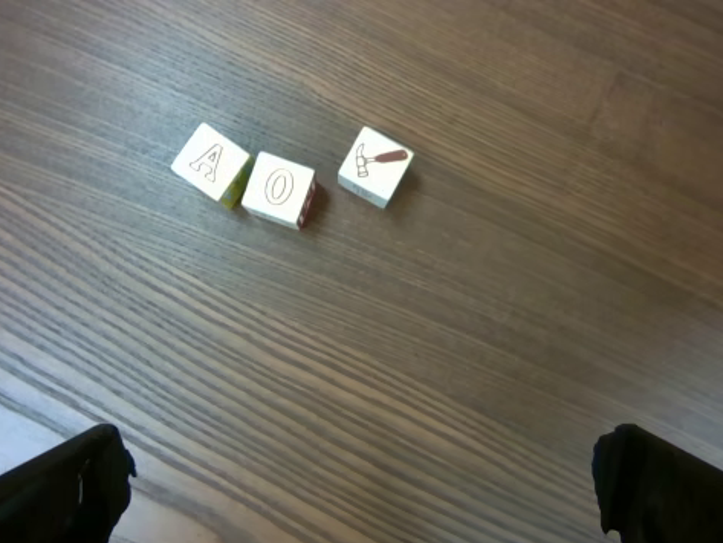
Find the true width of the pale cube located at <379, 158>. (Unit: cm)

3.0 centimetres.

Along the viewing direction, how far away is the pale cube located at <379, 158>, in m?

0.258 metres.

